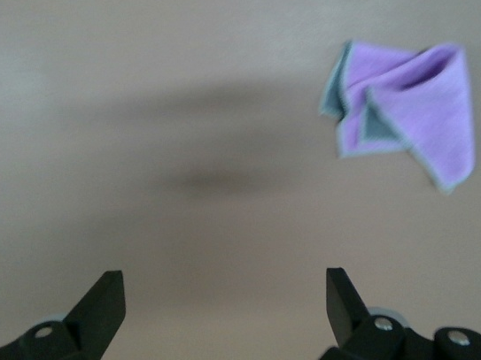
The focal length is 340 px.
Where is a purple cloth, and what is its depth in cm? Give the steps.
Position in the image: (395, 99)
Endpoints: (330, 115), (471, 118)
Apparent size = sqrt((471 - 330)^2 + (118 - 115)^2) = 141 px
Actual size: about 15.5 cm
Distance = focal length * actual size / apparent size = 340 * 15.5 / 141 = 37.4 cm
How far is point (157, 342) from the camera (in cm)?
47.7
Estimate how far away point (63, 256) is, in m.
0.46
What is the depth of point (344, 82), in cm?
38.2
